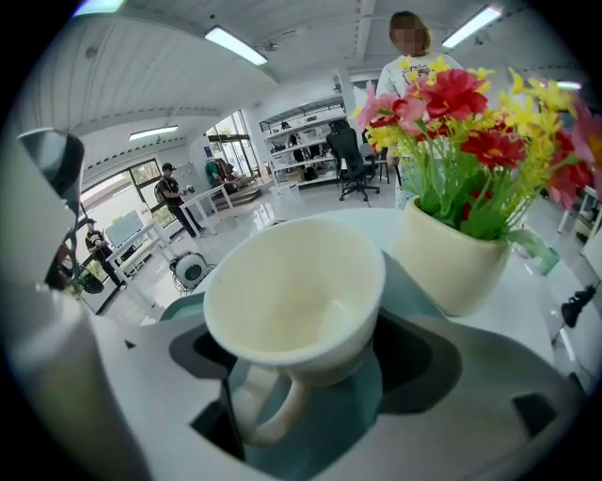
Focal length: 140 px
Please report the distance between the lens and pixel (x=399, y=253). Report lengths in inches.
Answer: The depth is 5.5 in.
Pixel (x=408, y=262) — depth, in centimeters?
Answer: Looks like 12.2 cm.
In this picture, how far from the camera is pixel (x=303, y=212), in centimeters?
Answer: The depth is 207.2 cm.
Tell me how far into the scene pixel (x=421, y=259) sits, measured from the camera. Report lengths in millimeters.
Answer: Maybe 104 mm.
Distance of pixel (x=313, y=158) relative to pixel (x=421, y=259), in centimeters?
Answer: Close to 361.6 cm.
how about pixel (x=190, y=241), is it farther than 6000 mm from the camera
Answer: No.
